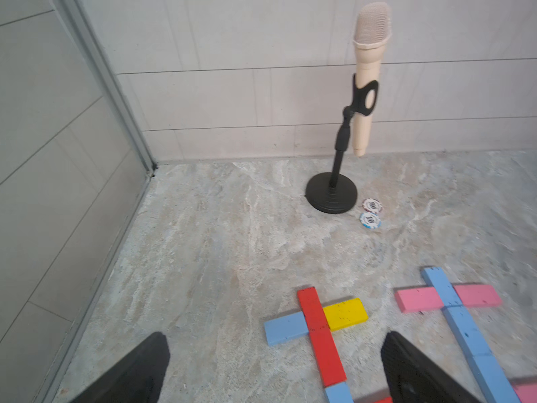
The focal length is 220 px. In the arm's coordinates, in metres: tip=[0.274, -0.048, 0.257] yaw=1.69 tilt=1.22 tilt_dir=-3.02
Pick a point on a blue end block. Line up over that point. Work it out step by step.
Blue end block: pixel (286, 328)
Going straight down, the gripper lands at: (278, 401)
Gap right in the image ≈ 0.012 m
Gap up in the image ≈ 0.075 m
Image right, in the arm's axes = (cos(yaw), sin(yaw)) = (cos(1.69), sin(1.69)) = (-0.119, 0.993)
Image up, in the arm's axes = (-sin(yaw), cos(yaw)) = (-0.993, -0.119)
Move = gap right × image right + gap up × image up = 0.012 × (-0.119, 0.993) + 0.075 × (-0.993, -0.119) = (-0.076, 0.003) m
Target = tip + move = (0.274, -0.048) + (-0.076, 0.003) = (0.198, -0.045) m
Length of the move = √((-0.076)² + 0.003²) = 0.076 m
Already lined up (within 0.02 m)? 0.076 ≥ 0.02, so no
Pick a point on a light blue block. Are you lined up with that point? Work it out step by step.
Light blue block: pixel (472, 342)
Going straight down, the gripper lands at: (278, 401)
Gap right in the image ≈ 0.269 m
Gap up in the image ≈ 0.057 m
Image right, in the arm's axes = (cos(yaw), sin(yaw)) = (cos(1.69), sin(1.69)) = (-0.119, 0.993)
Image up, in the arm's axes = (-sin(yaw), cos(yaw)) = (-0.993, -0.119)
Move = gap right × image right + gap up × image up = 0.269 × (-0.119, 0.993) + 0.057 × (-0.993, -0.119) = (-0.089, 0.260) m
Target = tip + move = (0.274, -0.048) + (-0.089, 0.260) = (0.185, 0.212) m
Length of the move = √((-0.089)² + 0.260²) = 0.275 m
Lined up (within 0.02 m)? 0.275 ≥ 0.02, so no
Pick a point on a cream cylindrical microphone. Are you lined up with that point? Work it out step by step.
Cream cylindrical microphone: pixel (373, 20)
Going straight down, the gripper lands at: (278, 401)
Gap right in the image ≈ 0.128 m
Gap up in the image ≈ 0.338 m
Image right, in the arm's axes = (cos(yaw), sin(yaw)) = (cos(1.69), sin(1.69)) = (-0.119, 0.993)
Image up, in the arm's axes = (-sin(yaw), cos(yaw)) = (-0.993, -0.119)
Move = gap right × image right + gap up × image up = 0.128 × (-0.119, 0.993) + 0.338 × (-0.993, -0.119) = (-0.351, 0.087) m
Target = tip + move = (0.274, -0.048) + (-0.351, 0.087) = (-0.077, 0.039) m
Length of the move = √((-0.351)² + 0.087²) = 0.362 m
Lined up (within 0.02 m)? 0.362 ≥ 0.02, so no
